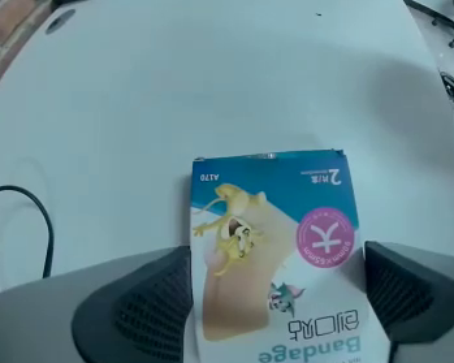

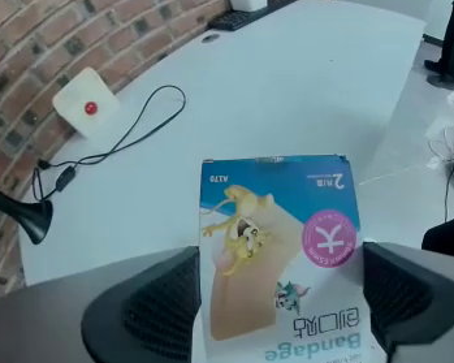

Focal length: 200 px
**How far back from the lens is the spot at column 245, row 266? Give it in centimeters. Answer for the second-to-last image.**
Roughly 9 centimeters from the viewpoint.

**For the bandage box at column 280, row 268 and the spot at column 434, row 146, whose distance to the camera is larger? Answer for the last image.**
The spot at column 434, row 146.

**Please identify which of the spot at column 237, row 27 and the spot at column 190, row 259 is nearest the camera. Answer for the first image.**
The spot at column 190, row 259, it seems.

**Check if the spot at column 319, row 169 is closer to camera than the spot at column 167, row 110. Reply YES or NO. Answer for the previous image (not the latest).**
YES

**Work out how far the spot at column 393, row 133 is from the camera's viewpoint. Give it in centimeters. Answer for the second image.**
It's about 87 centimeters away.

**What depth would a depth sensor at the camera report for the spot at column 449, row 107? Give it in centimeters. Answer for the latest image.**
That's 76 centimeters.

